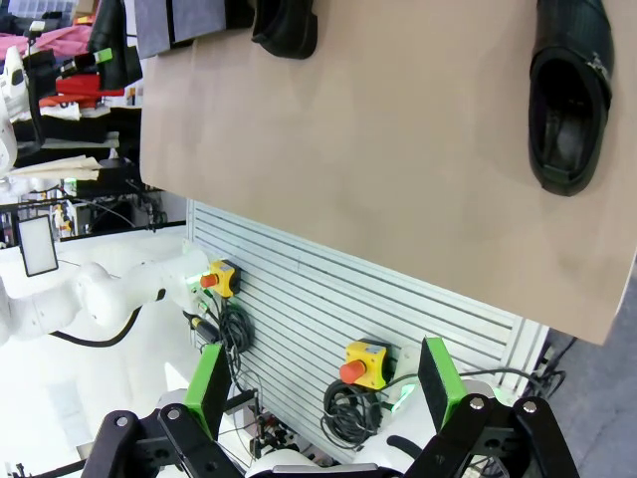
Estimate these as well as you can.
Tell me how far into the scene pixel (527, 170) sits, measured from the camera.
It's roughly 35.3 cm from the lens.
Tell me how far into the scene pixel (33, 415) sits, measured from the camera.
It's roughly 122.6 cm from the lens.
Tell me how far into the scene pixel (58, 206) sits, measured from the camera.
It's roughly 286.8 cm from the lens.
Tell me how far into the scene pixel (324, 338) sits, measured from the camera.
It's roughly 80.1 cm from the lens.
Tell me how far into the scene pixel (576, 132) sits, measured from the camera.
It's roughly 28.5 cm from the lens.
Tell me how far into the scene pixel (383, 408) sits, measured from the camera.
It's roughly 70.8 cm from the lens.
